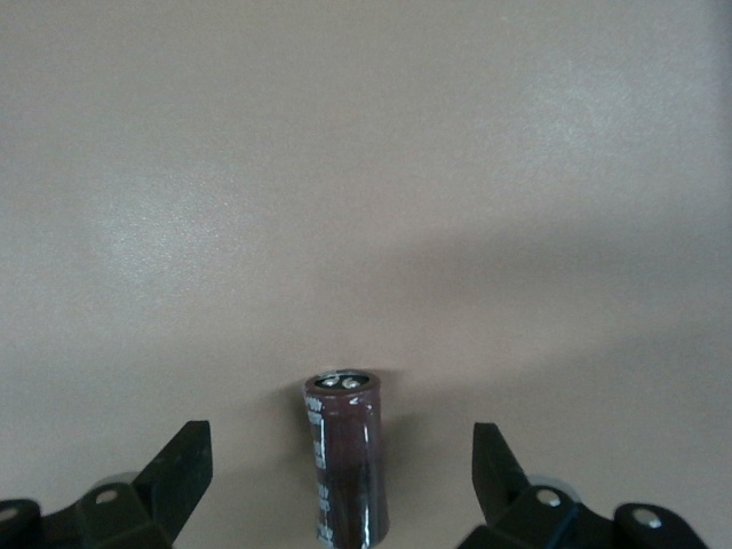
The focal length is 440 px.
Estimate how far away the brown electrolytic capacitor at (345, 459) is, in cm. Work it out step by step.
Actual size ≈ 2.6 cm
Opposite edges: (315, 461), (383, 457)
Apparent size = sqrt((383 - 315)^2 + (461 - 457)^2) = 68 px
Depth = focal length * actual size / apparent size = 440 * 2.6 / 68 = 16.8 cm
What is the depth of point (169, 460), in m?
0.123
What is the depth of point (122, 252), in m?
0.183
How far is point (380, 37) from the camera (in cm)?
17.5
